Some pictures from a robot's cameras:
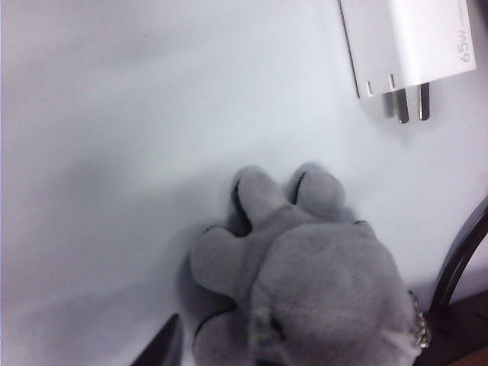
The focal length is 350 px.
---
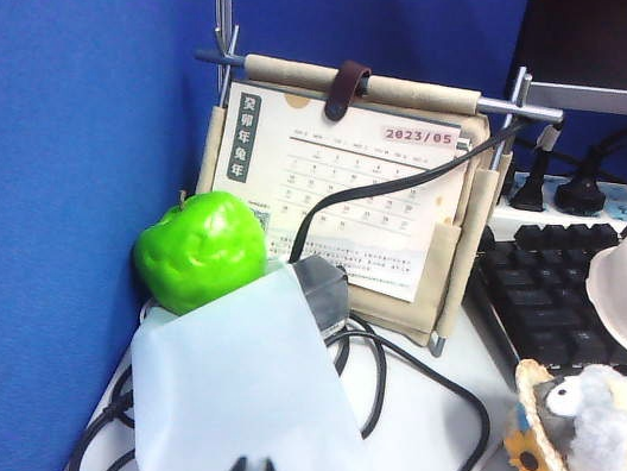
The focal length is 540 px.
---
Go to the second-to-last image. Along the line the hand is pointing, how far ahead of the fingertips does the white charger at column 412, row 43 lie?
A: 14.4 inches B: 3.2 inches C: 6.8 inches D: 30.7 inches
B
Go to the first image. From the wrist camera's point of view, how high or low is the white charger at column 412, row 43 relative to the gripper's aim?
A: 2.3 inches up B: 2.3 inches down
A
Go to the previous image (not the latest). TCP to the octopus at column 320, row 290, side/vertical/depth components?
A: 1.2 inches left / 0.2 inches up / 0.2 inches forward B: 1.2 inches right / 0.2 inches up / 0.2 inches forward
B
